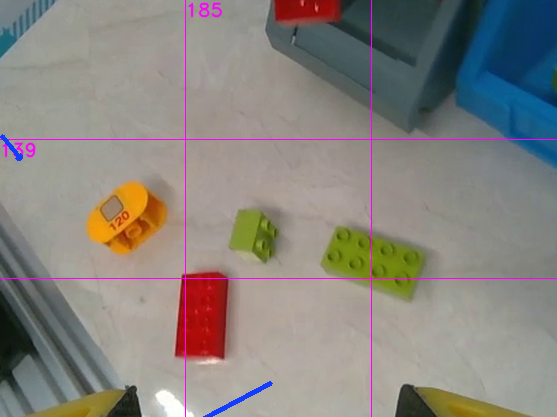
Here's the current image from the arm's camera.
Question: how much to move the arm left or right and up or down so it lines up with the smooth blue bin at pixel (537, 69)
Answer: Shift it 0.200m to the right and 0.023m up.

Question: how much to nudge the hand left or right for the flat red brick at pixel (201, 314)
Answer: Roughly 0.045m to the left.

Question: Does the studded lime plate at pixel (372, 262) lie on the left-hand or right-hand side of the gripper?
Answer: Hmm, right.

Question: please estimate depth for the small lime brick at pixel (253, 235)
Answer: It's about 0.352m away.

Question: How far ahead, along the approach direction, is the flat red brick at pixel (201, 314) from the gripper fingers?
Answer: Around 0.226m forward.

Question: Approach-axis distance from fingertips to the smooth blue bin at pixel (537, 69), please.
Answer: 0.301m.

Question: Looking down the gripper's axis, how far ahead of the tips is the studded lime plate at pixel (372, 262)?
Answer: 0.218m along the approach axis.

